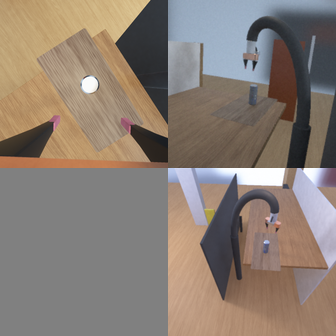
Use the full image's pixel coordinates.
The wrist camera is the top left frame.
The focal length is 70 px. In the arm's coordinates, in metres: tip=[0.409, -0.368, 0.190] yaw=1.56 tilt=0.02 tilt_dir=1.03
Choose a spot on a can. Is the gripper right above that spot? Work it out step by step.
Can: at (89, 84)
Where the gripper would land: (85, 93)
Gap right in the picture: about 0.008 m
Gap up in the picture: about 0.044 m
Picture right, in the arm's axes = (cos(yaw), sin(yaw)) = (cos(1.56), sin(1.56)) = (0.011, 1.000)
Picture up, in the arm's axes = (-sin(yaw), cos(yaw)) = (-1.000, 0.011)
Move = gap right * picture right + gap up * picture up = 0.008 * (0.011, 1.000) + 0.044 * (-1.000, 0.011) = (-0.044, 0.008) m
Goal = tip + move = (0.409, -0.368) + (-0.044, 0.008) = (0.365, -0.360) m
Distance to move = sqrt((-0.044)^2 + 0.008^2) = 0.045 m
Lined up (within 0.02 m)? 0.045 >= 0.02, so no
